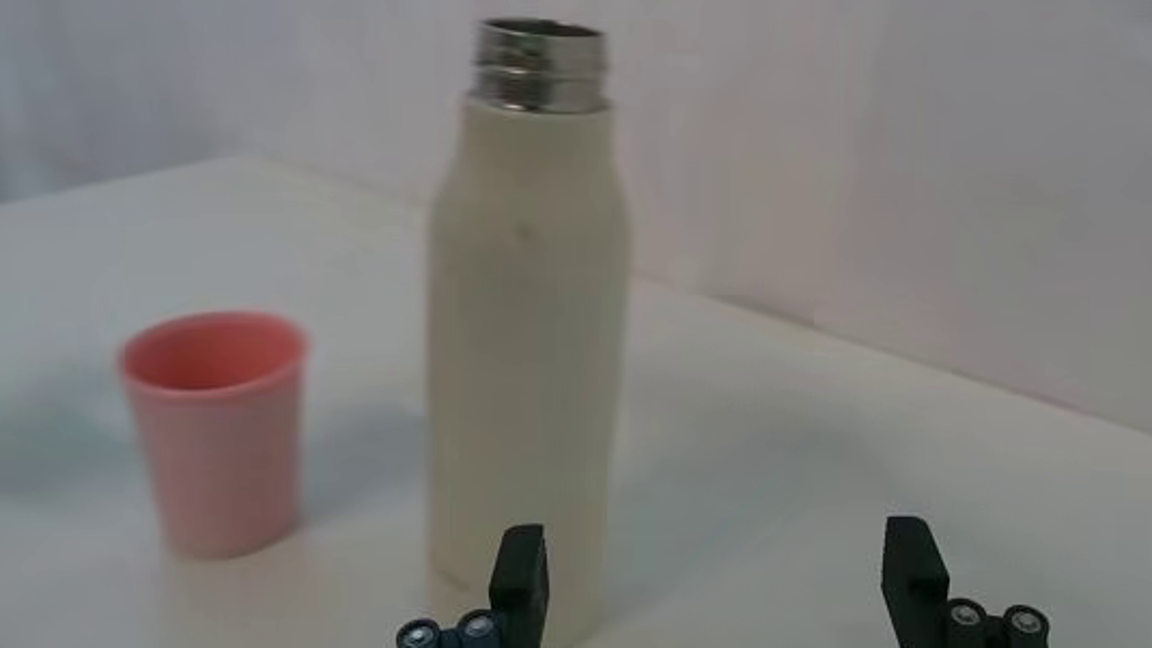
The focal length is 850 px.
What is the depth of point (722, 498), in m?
0.418
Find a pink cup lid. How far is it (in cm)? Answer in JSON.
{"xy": [214, 425], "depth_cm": 31.0}
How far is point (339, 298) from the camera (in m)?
0.569
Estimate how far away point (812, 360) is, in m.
0.566
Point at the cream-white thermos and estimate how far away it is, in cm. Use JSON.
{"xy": [528, 336], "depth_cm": 25.9}
